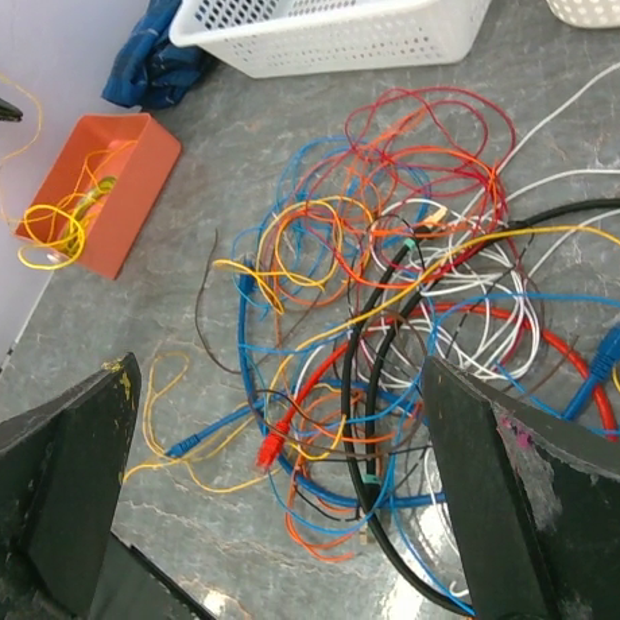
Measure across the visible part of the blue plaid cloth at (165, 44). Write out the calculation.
Physical size ≈ 11.4 cm
Edges: (135, 28), (208, 68)
Apparent size = sqrt((208 - 135)^2 + (68 - 28)^2) = 83 px
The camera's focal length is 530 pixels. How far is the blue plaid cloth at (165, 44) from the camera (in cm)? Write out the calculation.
Depth = focal length * physical size / apparent size = 530 * 11.4 / 83 = 72.8 cm
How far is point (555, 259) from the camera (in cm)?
35.4
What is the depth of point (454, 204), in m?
0.412
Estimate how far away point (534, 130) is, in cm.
39.7
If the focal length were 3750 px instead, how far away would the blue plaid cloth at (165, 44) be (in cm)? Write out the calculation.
Depth = focal length * physical size / apparent size = 3750 * 11.4 / 83 = 515.1 cm
